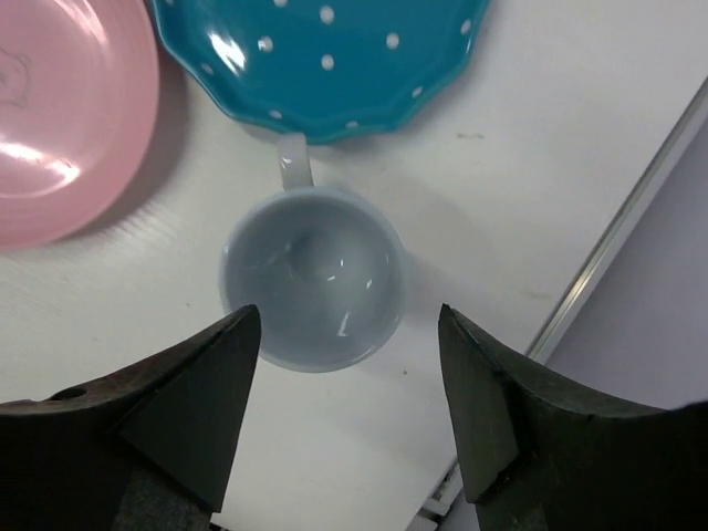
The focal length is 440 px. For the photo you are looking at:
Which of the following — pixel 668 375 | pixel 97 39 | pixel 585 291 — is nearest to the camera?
pixel 97 39

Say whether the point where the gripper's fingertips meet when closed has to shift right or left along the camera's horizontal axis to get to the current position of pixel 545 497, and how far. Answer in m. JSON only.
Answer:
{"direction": "right", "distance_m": 0.033}

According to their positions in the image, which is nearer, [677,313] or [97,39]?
[97,39]

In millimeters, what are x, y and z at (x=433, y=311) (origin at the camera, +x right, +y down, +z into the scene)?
(50, 34, 307)

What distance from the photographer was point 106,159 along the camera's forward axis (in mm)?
256

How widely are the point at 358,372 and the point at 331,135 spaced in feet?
0.537

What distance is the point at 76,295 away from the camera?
0.282m

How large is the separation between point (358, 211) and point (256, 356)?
8.3 centimetres

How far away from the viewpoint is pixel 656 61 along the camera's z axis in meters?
0.288

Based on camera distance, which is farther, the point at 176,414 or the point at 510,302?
the point at 510,302

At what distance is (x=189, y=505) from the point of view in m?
0.092

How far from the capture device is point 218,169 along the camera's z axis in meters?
0.275

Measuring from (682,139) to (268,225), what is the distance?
0.992 ft

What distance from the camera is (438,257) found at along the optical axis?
29.9 centimetres

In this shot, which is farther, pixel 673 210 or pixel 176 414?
pixel 673 210

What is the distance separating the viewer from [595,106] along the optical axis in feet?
0.952

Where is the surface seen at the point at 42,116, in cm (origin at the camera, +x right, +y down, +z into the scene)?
(-18.9, -8.6, 25.3)

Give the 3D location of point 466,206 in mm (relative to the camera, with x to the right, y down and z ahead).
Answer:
(70, -39, 294)

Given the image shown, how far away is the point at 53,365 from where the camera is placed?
29.0 centimetres

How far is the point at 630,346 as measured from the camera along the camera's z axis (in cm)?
30.8

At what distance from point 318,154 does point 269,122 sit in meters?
0.039

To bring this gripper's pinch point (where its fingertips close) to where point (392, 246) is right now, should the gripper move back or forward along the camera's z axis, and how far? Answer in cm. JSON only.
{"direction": "forward", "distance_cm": 5.3}

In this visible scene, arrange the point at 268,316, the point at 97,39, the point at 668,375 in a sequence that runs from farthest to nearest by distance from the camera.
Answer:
1. the point at 668,375
2. the point at 97,39
3. the point at 268,316

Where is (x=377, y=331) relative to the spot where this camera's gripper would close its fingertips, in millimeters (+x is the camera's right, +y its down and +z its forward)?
(13, 15, 66)

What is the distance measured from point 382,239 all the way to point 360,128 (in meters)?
0.085

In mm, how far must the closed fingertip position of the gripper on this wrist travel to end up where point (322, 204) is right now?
73

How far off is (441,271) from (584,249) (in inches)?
4.14
